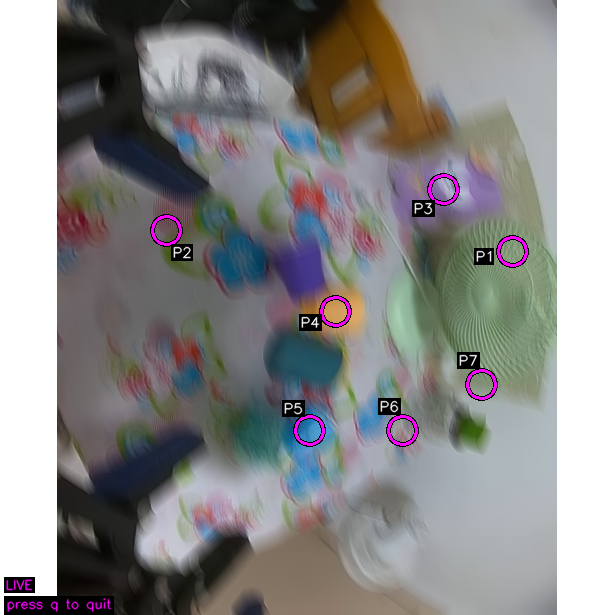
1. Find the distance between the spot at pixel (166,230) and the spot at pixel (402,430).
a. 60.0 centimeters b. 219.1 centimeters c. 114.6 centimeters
a.
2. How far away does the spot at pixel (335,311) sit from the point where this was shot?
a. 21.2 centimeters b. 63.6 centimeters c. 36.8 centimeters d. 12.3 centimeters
c.
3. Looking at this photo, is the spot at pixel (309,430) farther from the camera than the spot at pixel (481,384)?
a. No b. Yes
a.
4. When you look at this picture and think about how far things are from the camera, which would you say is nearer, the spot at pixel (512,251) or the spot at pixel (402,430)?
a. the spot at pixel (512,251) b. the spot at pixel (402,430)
a.
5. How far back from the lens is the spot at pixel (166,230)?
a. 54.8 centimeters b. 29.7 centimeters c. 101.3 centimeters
b.
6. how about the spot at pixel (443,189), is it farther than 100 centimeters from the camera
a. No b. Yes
a.
